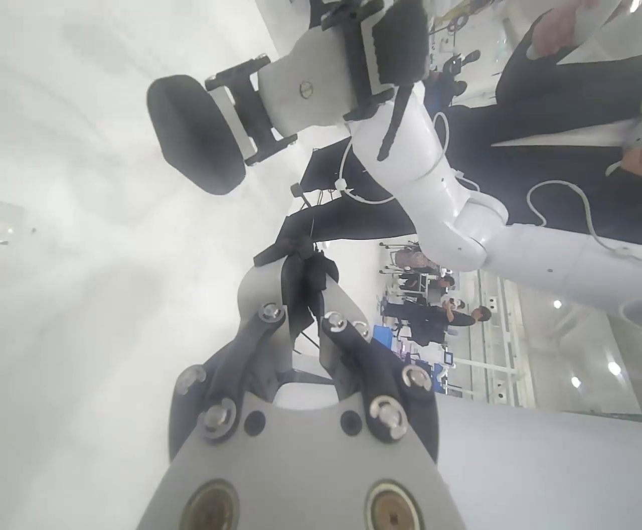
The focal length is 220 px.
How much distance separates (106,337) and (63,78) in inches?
8.49

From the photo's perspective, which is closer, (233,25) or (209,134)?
(209,134)

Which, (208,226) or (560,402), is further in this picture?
(560,402)

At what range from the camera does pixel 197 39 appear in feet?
0.891

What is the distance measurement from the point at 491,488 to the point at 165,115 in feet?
1.257

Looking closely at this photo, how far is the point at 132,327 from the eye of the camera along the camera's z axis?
22.0cm

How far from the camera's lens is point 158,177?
23.8cm

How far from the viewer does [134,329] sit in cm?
22.1

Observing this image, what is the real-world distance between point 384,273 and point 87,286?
4175 mm

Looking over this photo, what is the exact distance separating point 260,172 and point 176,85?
0.265 metres

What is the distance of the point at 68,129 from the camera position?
18.0 cm

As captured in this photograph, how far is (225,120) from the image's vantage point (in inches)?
5.06

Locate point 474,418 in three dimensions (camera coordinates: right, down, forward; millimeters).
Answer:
(190, 177, 256)

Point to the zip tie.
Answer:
(307, 339)

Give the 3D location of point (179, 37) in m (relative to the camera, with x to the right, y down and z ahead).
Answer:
(-0.146, -0.255, 0.252)

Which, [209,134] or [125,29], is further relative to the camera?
[125,29]

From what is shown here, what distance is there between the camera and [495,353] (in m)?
4.136

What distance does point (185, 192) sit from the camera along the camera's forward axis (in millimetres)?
263
